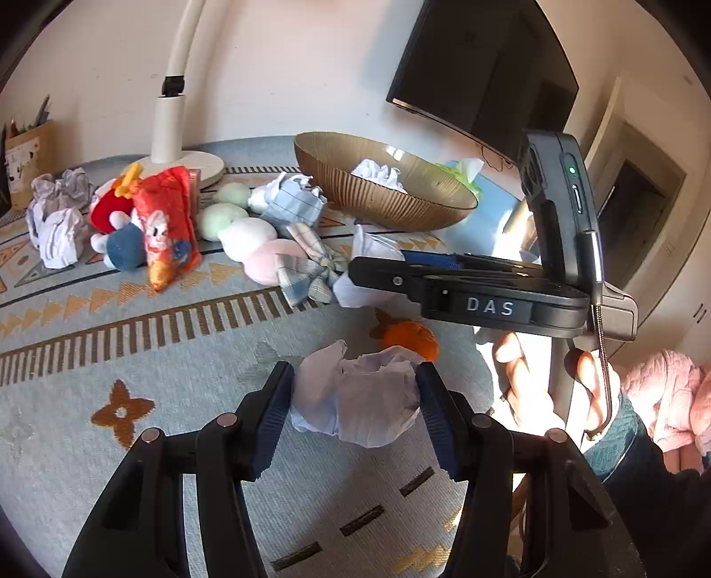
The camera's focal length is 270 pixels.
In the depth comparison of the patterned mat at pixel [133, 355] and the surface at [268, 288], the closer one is the patterned mat at pixel [133, 355].
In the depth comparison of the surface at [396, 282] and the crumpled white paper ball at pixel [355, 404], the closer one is the crumpled white paper ball at pixel [355, 404].
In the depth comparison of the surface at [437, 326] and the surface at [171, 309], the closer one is the surface at [171, 309].
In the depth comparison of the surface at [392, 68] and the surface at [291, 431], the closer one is the surface at [291, 431].
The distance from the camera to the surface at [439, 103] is 42.6 cm.
